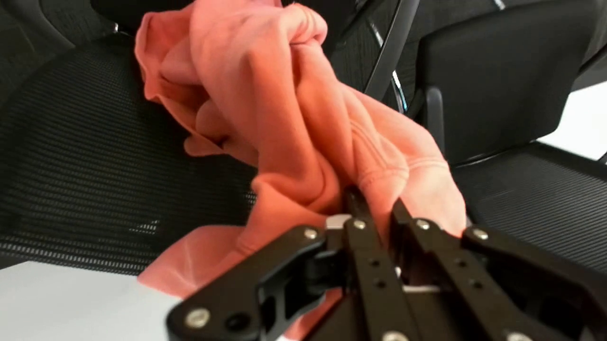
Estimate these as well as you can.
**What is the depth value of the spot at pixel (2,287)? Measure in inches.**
42.6

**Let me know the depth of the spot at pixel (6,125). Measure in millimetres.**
342

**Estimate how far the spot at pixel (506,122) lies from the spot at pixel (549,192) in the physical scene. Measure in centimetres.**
22.9

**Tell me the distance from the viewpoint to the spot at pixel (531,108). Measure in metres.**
1.011

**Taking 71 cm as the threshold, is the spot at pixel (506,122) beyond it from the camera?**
yes

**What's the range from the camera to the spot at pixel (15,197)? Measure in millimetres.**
316

